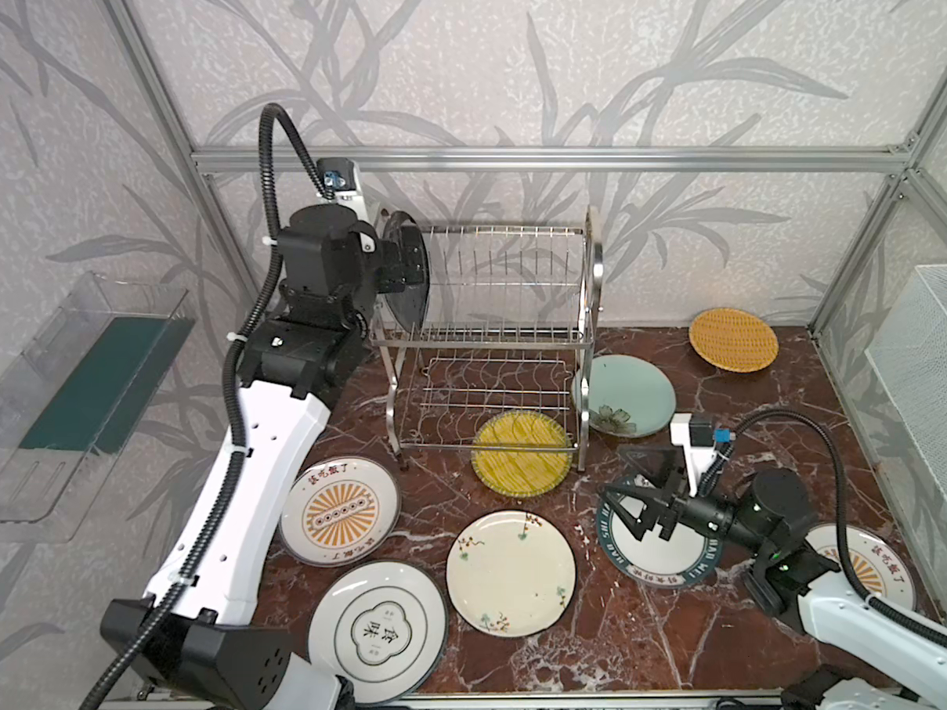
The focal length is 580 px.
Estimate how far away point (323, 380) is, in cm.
49.4
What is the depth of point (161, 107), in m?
0.878
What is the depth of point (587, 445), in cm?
96.0
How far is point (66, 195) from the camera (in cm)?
73.6
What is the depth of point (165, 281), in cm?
94.2
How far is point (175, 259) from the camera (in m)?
0.966
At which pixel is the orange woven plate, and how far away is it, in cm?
(725, 337), 123.1 cm
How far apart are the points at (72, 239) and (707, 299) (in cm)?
110.7
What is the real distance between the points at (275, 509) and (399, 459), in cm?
55.0
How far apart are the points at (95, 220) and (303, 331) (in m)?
0.518
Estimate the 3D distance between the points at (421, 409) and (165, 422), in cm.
42.1
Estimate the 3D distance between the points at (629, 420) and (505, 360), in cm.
26.3
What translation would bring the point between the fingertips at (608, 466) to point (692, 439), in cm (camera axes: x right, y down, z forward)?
8.5, -4.3, -7.4
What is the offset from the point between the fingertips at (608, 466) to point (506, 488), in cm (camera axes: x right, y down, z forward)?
-13.6, 7.3, 24.4
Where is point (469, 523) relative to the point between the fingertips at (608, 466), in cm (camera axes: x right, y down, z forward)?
-19.5, 12.3, 20.4
